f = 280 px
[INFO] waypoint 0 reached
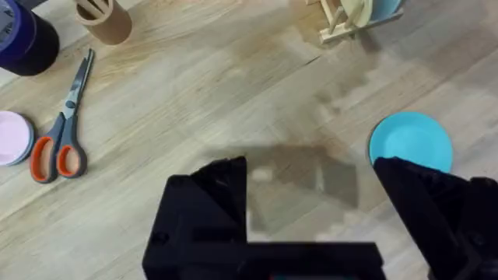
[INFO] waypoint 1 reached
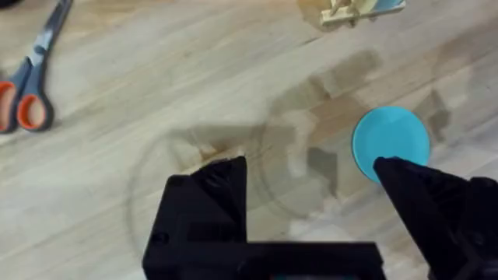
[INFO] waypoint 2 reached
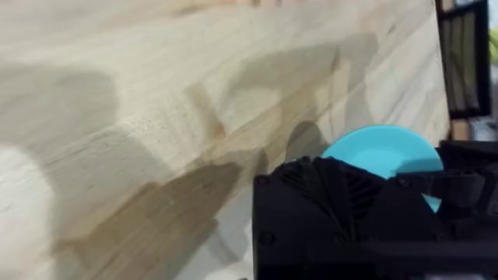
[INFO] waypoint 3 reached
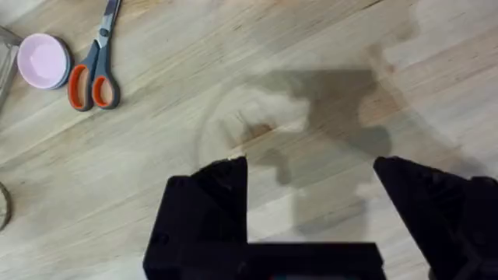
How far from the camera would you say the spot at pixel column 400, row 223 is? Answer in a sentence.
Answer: The range from the camera to the spot at pixel column 400, row 223 is 0.381 metres.
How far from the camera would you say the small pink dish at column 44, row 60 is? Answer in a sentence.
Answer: The small pink dish at column 44, row 60 is at a depth of 0.422 metres.
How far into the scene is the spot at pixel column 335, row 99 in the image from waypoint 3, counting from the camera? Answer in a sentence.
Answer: The distance from the camera to the spot at pixel column 335, row 99 in the image from waypoint 3 is 0.376 metres.
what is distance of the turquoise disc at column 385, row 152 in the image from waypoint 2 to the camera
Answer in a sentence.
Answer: From where the picture was taken, the turquoise disc at column 385, row 152 in the image from waypoint 2 is about 0.245 metres away.
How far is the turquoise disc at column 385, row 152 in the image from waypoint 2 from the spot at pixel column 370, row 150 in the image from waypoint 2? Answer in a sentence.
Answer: The 3D distance between the turquoise disc at column 385, row 152 in the image from waypoint 2 and the spot at pixel column 370, row 150 in the image from waypoint 2 comes to 0.021 metres.
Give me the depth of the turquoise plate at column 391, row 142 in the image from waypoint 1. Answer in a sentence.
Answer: The range from the camera to the turquoise plate at column 391, row 142 in the image from waypoint 1 is 0.411 metres.
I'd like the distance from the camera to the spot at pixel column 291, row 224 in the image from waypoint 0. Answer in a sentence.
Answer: The spot at pixel column 291, row 224 in the image from waypoint 0 appears at a camera distance of 0.399 metres.
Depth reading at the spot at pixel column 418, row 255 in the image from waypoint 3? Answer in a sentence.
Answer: The distance between the lens and the spot at pixel column 418, row 255 in the image from waypoint 3 is 0.382 metres.
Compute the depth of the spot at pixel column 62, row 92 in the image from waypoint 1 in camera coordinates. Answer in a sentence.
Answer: Seen from the camera, the spot at pixel column 62, row 92 in the image from waypoint 1 lies at a depth of 0.381 metres.
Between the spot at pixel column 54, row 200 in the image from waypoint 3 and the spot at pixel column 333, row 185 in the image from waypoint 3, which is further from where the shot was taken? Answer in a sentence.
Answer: From the camera's viewpoint, the farther of the spot at pixel column 333, row 185 in the image from waypoint 3 and the spot at pixel column 54, row 200 in the image from waypoint 3 is the spot at pixel column 54, row 200 in the image from waypoint 3.
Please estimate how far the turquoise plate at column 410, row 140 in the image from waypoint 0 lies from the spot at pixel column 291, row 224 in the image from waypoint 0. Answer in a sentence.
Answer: Measured point to point, the turquoise plate at column 410, row 140 in the image from waypoint 0 and the spot at pixel column 291, row 224 in the image from waypoint 0 are 0.208 metres apart.
